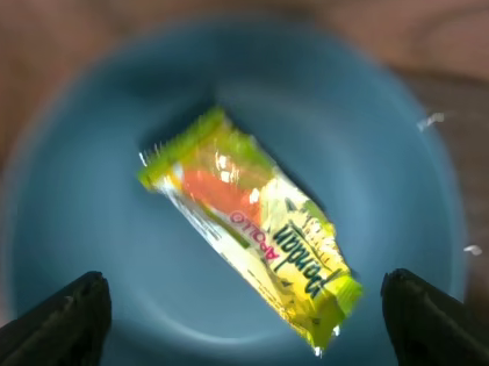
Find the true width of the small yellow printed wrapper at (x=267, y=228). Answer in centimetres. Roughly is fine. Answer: About 5cm.
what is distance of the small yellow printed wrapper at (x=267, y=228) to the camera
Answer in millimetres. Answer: About 188mm.
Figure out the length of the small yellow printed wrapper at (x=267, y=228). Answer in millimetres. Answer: About 126mm.
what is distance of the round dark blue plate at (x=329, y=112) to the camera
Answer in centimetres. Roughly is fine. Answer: About 20cm.
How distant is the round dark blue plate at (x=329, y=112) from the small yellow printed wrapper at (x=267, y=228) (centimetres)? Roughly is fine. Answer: About 7cm.
